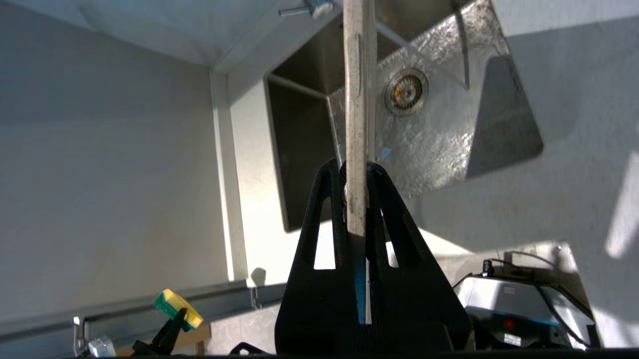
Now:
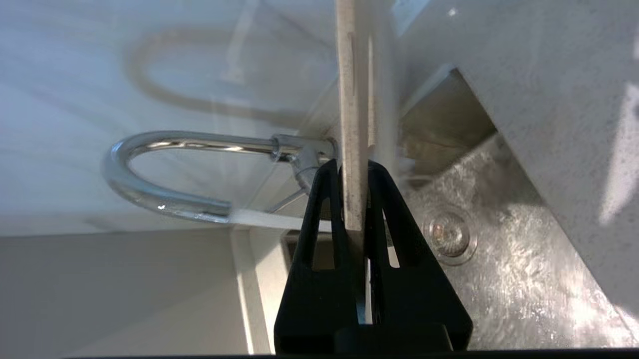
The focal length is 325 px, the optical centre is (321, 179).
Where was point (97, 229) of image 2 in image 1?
[83, 22]
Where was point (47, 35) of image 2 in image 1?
out of view
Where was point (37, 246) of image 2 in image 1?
[22, 15]
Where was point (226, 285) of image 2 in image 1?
[202, 115]
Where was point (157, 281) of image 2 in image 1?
[140, 90]
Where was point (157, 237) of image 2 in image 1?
[140, 53]
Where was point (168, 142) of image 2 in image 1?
out of view
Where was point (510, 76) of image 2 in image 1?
out of view
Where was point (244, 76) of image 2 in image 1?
out of view
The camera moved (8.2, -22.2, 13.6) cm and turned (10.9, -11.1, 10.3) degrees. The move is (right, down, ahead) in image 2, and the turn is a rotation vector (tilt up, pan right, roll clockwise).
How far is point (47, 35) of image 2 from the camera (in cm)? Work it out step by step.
In image 1: out of view, so can't triangulate
Depth ≈ 34.8 cm
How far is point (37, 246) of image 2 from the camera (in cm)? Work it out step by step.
In image 1: (22, 15)
Lens distortion: small
Corrected for the turn = (22, 15) rotated by (-10.9, 11.1, -10.3) degrees = (119, 142)
Disparity in y = 142 − 246 = -104 px
Pixels from centre = 142 − 179 = -37 px
Depth = (focal length × move down − pixels from centre × move ahead) ÷ disparity = (325 × (-22.2) − (-37) × 13.6) ÷ (-104) = (-7215 − (-503.2)) ÷ (-104) = -6711.8 ÷ (-104) = 64.5 cm
